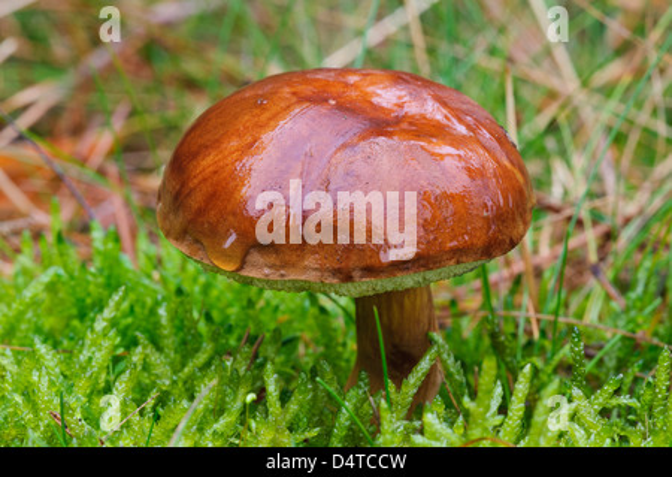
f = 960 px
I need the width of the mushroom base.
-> 1.7 centimeters.
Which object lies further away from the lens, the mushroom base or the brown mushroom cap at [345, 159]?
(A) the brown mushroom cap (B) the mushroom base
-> B
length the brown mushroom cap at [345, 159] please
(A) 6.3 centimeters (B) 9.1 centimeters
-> A
